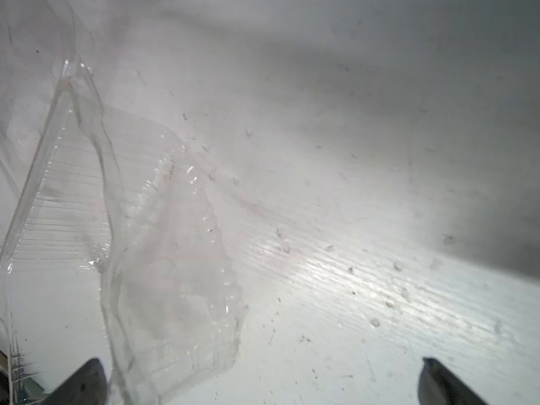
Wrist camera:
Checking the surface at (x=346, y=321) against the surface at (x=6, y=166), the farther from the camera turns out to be the surface at (x=6, y=166).
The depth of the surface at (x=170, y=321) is 0.215 m.
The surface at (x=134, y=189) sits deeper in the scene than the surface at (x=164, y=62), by 0.037 m.
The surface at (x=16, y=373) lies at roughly 0.386 m from the camera.
